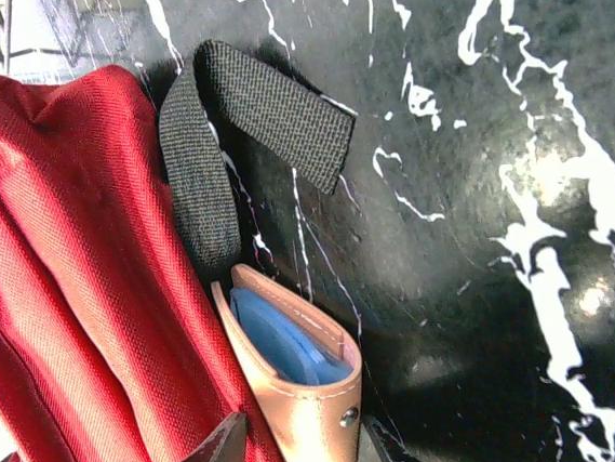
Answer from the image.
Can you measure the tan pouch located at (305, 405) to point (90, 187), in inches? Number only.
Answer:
4.0
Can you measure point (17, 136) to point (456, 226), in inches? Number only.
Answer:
5.2
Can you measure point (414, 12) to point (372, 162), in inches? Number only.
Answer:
1.3
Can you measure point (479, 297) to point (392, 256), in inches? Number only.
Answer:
0.9
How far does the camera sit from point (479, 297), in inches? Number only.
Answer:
3.6
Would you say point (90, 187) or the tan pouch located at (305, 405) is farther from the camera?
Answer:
point (90, 187)
